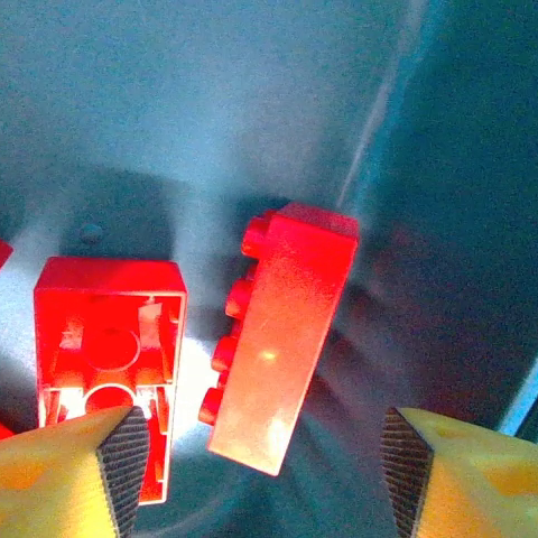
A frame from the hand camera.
Estimate the left/right move needed to align the gripper with the red brick @ (x=281, y=336). Use a full sentence.
The horizontal offset in the image from the tool tip to the red brick @ (x=281, y=336) is 0.4 cm right.
Can you tell how far the red brick @ (x=281, y=336) is from the camera? Use a full sentence.
In this image, the depth of the red brick @ (x=281, y=336) is roughly 10.1 cm.
